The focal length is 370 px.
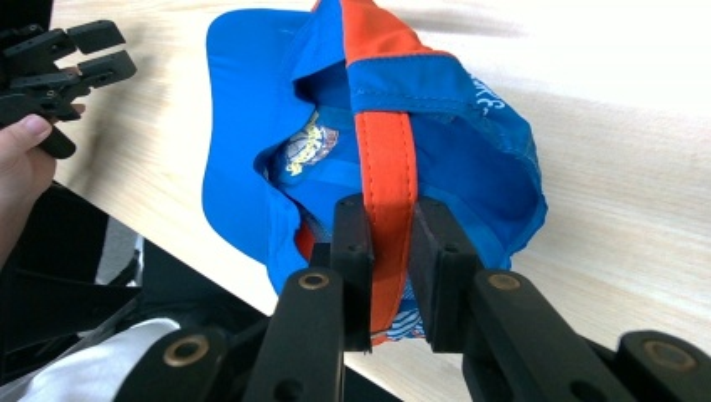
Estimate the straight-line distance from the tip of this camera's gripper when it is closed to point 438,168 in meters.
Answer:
0.04

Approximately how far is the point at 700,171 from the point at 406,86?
136mm

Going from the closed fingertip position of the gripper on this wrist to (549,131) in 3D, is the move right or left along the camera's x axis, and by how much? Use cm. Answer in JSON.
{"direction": "right", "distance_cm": 8.8}

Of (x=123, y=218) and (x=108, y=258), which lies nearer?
(x=123, y=218)

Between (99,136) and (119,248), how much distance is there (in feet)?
4.24

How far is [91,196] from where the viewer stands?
41.5 cm

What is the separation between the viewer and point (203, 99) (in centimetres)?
31.8

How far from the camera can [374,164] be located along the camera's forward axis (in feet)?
0.35

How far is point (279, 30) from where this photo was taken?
24.5 centimetres

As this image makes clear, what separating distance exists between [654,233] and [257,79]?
0.804 ft

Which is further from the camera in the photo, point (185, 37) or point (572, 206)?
point (185, 37)

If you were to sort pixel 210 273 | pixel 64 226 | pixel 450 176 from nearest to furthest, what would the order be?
pixel 450 176 → pixel 210 273 → pixel 64 226

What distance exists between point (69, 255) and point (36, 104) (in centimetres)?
116.3

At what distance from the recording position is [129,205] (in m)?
0.37

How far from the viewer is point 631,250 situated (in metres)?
0.16

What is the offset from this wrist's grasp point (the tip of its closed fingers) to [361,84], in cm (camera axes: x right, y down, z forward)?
(-0.7, -4.4, 0.4)

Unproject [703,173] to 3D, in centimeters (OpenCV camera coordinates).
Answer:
(14.6, -1.1, 15.2)

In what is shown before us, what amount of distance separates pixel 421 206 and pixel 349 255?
3.3cm

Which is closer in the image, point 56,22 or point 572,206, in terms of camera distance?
point 572,206

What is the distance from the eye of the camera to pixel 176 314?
1.294 feet

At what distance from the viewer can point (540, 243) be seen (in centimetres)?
18.2

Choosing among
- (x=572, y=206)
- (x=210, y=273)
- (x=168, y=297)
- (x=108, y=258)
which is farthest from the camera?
(x=108, y=258)

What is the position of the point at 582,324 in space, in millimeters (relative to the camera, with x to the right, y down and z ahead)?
(109, 59, 172)

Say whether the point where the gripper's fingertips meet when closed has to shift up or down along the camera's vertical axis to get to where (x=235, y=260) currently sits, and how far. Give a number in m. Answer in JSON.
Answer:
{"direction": "down", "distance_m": 0.042}

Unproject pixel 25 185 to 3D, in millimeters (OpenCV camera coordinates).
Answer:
(-316, -15, 348)

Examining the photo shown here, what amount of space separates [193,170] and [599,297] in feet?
1.01

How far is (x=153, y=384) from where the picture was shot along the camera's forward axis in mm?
50
